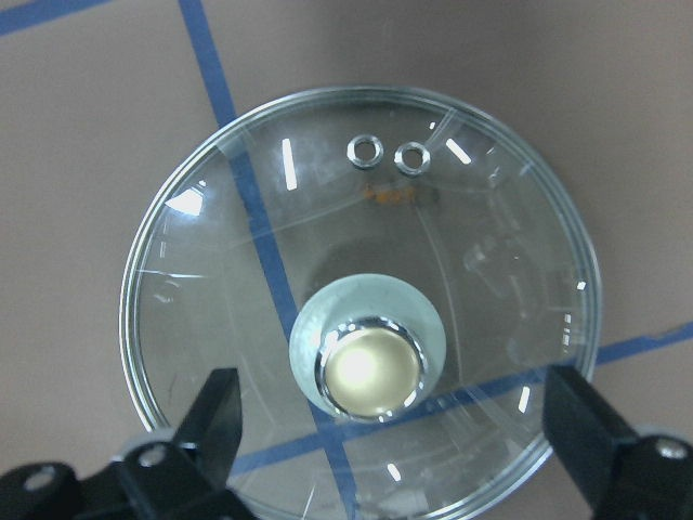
From the camera, how far is pixel [13, 151]? Tell me briefly.
Pixel [13, 151] appears at a camera distance of 0.254 meters.
i need the depth for pixel [157, 314]
Tell me briefly.
In camera coordinates, pixel [157, 314] has a depth of 0.272 meters.
How far from pixel [5, 34] is pixel [498, 24]? Use a full sentence.
The vector from pixel [498, 24] to pixel [5, 34] has a length of 0.242 meters.
Pixel [498, 24] — depth? Use a full sentence.
The distance between the camera and pixel [498, 24] comes out to 0.255 meters.
How far into the scene is pixel [126, 181], counting from the camera? Tell me briefly.
The z-distance from the camera to pixel [126, 181] is 0.259 meters.
Tell me the distance from the camera to pixel [5, 34]. Tell me briefly.
In camera coordinates, pixel [5, 34] has a depth of 0.244 meters.
